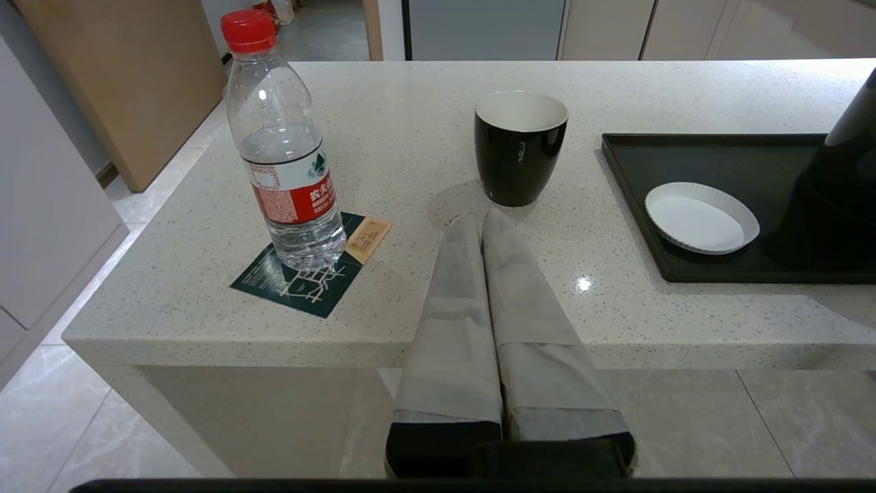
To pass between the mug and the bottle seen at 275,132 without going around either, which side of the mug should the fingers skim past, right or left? Left.
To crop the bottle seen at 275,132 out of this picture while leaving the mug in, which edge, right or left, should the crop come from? Left.
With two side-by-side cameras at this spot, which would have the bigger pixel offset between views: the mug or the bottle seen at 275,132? The bottle.
